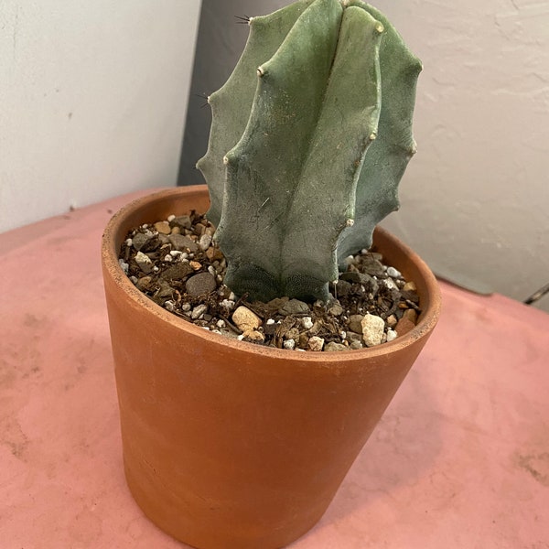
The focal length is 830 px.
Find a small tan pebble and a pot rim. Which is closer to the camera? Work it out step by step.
Small tan pebble: at (372, 329), depth ~ 28.6 cm
Pot rim: at (250, 347), depth ~ 25.0 cm
Comparison: 25.0 < 28.6
Closer to the camera: pot rim
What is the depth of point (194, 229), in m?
0.329
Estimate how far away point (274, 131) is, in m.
0.257
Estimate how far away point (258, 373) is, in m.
0.252
